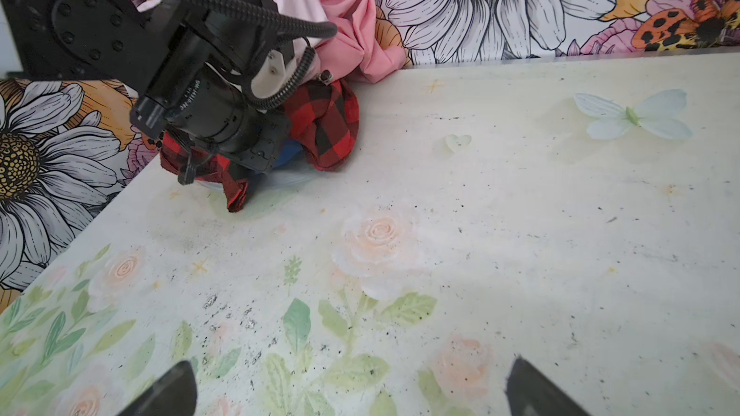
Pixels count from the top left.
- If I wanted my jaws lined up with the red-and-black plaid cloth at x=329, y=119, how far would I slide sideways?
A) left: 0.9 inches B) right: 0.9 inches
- A) left: 0.9 inches
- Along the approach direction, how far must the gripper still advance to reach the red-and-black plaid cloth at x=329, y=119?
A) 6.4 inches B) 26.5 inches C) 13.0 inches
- C) 13.0 inches
